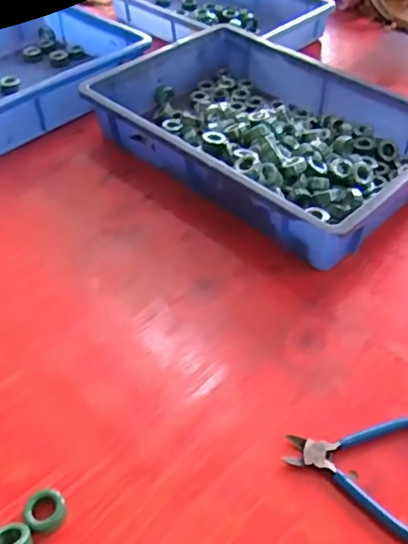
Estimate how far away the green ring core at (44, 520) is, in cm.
43.0
